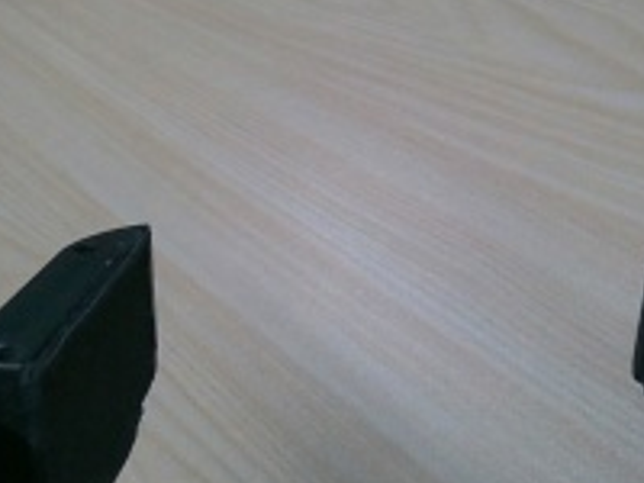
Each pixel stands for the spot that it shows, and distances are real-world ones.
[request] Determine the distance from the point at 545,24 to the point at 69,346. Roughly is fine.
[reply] About 21 cm.
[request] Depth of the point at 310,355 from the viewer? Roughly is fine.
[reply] About 17 cm.
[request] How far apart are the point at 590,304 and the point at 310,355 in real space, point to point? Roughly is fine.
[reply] About 7 cm.
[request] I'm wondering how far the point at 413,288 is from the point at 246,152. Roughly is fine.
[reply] About 8 cm.
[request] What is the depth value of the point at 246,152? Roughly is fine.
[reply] About 22 cm.
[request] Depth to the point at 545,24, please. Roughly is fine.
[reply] About 24 cm.
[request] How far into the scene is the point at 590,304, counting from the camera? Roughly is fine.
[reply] About 16 cm.
